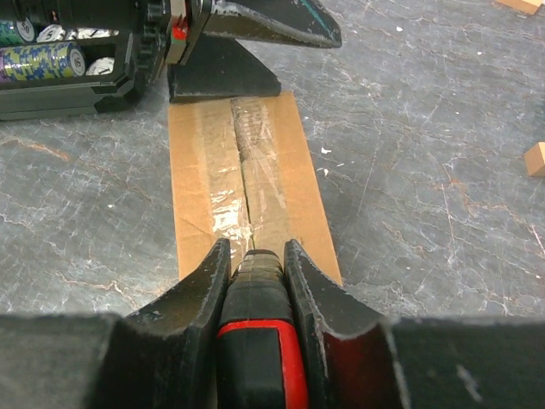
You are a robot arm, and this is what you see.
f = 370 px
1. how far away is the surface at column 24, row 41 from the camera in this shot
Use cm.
39.9
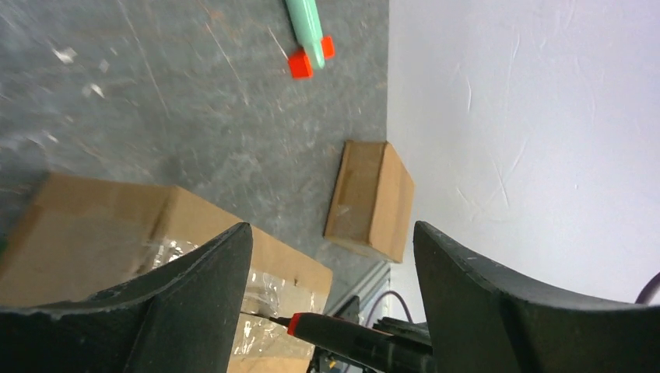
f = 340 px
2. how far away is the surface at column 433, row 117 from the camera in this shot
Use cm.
71.7
